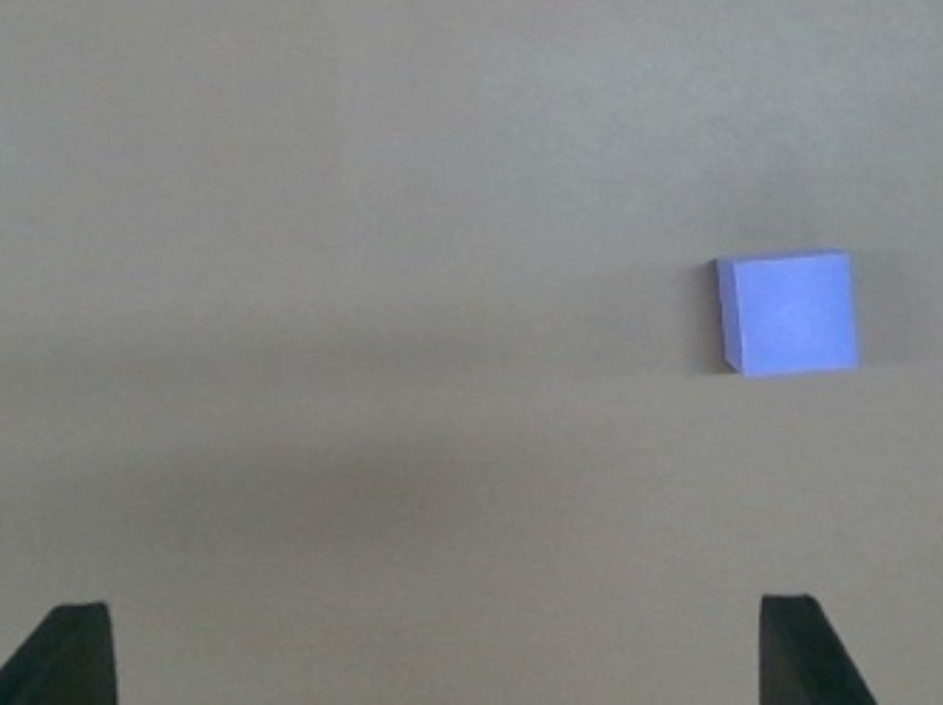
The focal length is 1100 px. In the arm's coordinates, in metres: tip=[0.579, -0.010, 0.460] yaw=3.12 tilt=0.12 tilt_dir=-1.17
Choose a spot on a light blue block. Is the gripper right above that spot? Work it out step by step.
Light blue block: pixel (783, 301)
Where the gripper would land: (525, 317)
Gap right in the image ~ 0.136 m
Gap up in the image ~ 0.013 m
Image right, in the arm's axes = (cos(yaw), sin(yaw)) = (cos(3.12), sin(3.12)) = (-1.000, 0.022)
Image up, in the arm's axes = (-sin(yaw), cos(yaw)) = (-0.022, -1.000)
Move = gap right * image right + gap up * image up = 0.136 * (-1.000, 0.022) + 0.013 * (-0.022, -1.000) = (-0.136, -0.010) m
New position = tip + move = (0.579, -0.010) + (-0.136, -0.010) = (0.443, -0.020) m
Length of the move = sqrt((-0.136)**2 + (-0.010)**2) = 0.136 m
Lined up (within 0.02 m)? 0.136 >= 0.02, so no
